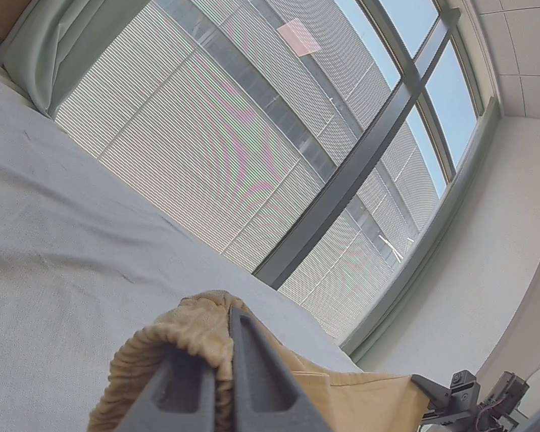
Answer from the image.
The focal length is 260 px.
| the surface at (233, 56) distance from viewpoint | 100cm. |
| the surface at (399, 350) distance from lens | 175cm. |
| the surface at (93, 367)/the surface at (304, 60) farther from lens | The surface at (304, 60). |
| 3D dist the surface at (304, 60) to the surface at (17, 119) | 123cm. |
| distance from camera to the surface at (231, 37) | 96cm. |
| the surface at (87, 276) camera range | 28cm. |
